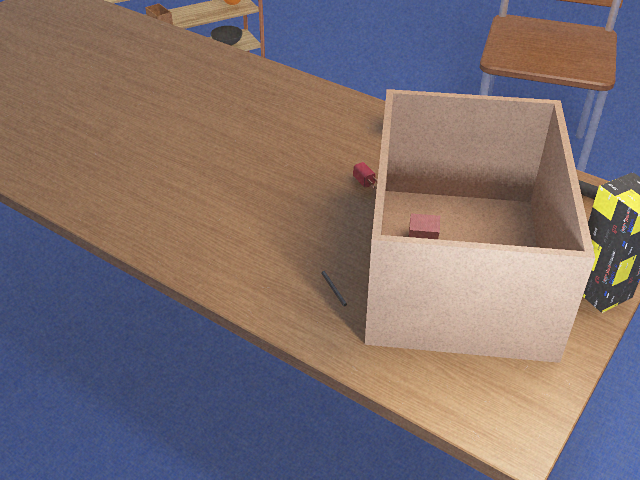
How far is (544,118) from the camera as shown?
1.333m

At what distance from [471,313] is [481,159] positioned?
1.277 ft

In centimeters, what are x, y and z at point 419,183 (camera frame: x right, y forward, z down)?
(19.0, 145.9, -10.8)

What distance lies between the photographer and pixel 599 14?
3870 millimetres

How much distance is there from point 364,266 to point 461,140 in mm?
294

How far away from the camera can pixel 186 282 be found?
129.6cm

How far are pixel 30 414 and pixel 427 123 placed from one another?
1.373 meters

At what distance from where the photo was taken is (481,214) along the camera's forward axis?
1429 mm

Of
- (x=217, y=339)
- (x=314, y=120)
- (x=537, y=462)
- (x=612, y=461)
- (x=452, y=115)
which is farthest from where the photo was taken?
(x=217, y=339)

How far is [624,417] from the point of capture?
206.2 cm

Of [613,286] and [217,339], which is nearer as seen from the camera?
[613,286]

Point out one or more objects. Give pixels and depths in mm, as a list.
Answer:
- block (424, 226): 1342 mm

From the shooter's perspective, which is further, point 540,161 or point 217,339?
point 217,339

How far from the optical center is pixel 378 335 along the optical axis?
1.178 metres

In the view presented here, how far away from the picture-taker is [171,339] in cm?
225.9

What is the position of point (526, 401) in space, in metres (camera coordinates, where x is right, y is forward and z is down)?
(0.302, 1.117, 0.236)

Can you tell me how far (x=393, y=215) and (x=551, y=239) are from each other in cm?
30.3

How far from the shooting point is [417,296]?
1.112 m
